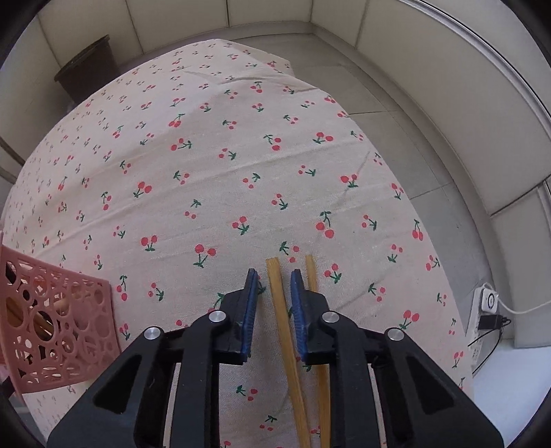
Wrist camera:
### Is the spot at column 220, row 157 less than 6 centimetres away from where the picture was taken?
Nope.

### Is it the case that the spot at column 133, row 91 lies farther from the camera than the spot at column 164, row 157?
Yep.

### Estimate the distance between the camera and the spot at column 136, row 120.
Around 16.3 centimetres.

### Give the depth of the spot at column 262, row 197 relative to the camera.
Around 14.2 centimetres.

### What's the depth of the spot at column 329, row 78 in this frame?
Around 60.1 centimetres.

### How far is the spot at column 262, row 197 to the spot at column 164, row 157?
Around 8.8 centimetres.

